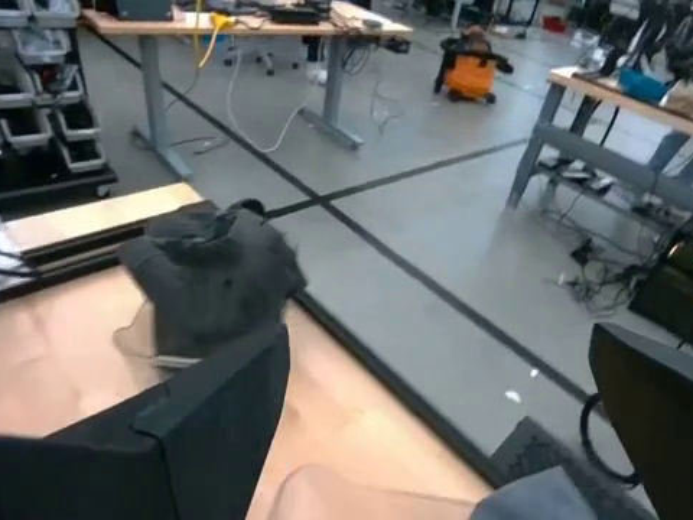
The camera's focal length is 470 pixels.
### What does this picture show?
A view past a gripper's jaws shows a dark cap at a wooden table, with a grey workshop floor, workbenches, cables and storage bins beyond.

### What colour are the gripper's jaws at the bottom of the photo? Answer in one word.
Black

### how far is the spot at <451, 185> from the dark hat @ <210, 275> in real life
approx. 2.65m

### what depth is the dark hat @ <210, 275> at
approx. 0.57m

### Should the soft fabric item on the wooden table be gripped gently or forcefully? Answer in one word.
Gently

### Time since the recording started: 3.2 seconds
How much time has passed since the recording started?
3.2 seconds have passed since the recording started.

